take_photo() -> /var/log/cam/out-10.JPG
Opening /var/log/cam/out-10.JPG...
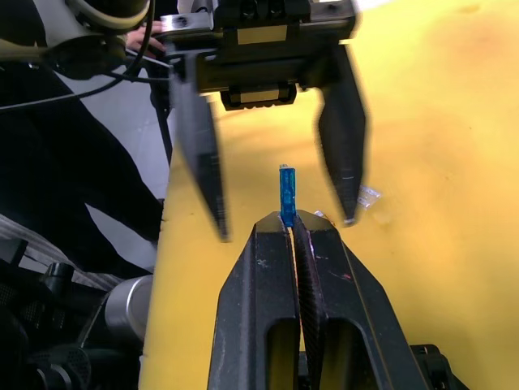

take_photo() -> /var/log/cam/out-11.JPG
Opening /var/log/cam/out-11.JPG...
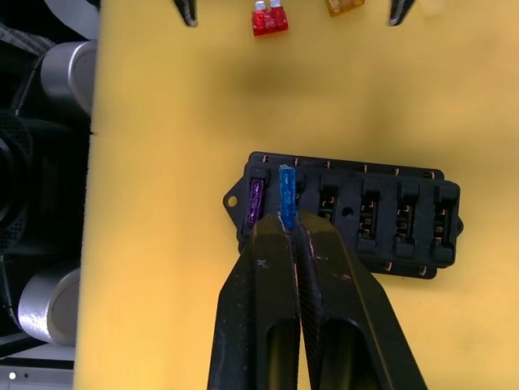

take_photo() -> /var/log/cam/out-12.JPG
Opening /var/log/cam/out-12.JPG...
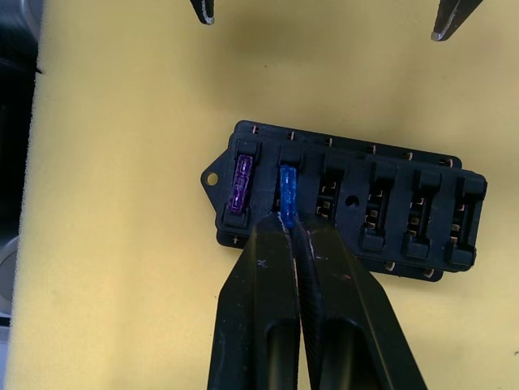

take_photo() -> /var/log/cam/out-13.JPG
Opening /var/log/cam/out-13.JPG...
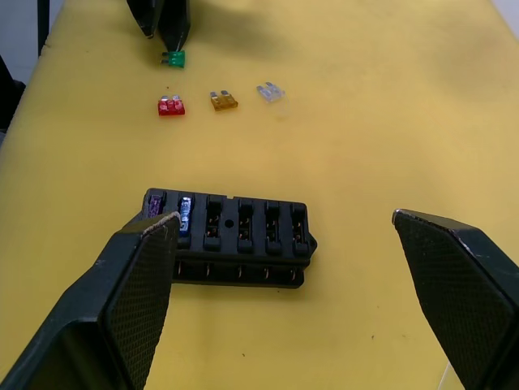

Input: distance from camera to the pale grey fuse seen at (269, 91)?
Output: 25.7 centimeters
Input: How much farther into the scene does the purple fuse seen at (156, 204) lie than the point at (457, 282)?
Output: 9.7 centimeters
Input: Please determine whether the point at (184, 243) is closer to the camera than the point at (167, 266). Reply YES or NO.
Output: NO
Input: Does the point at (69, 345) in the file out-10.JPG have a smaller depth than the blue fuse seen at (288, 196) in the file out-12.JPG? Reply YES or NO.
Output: NO
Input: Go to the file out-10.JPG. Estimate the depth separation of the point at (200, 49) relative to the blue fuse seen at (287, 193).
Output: 2.7 centimeters
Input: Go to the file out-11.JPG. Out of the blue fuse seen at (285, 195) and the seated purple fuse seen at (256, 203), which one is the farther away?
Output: The seated purple fuse
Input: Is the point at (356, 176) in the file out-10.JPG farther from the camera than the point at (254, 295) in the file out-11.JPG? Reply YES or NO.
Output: YES
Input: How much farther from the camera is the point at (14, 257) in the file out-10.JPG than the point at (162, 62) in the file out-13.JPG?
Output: 35.4 centimeters
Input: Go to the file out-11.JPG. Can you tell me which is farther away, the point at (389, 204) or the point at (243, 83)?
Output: The point at (243, 83)
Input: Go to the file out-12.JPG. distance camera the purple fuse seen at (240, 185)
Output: 10.6 centimeters
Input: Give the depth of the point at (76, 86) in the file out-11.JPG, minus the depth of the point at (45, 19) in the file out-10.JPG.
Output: 9.0 centimeters
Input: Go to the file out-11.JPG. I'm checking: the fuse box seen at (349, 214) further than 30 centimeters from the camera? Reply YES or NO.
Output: NO
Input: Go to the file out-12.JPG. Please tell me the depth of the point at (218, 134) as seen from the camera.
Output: 13.0 centimeters
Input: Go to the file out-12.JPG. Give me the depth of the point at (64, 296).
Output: 13.2 centimeters
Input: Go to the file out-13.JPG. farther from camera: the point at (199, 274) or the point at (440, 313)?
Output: The point at (199, 274)
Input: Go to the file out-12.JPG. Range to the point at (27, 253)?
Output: 13.3 centimeters
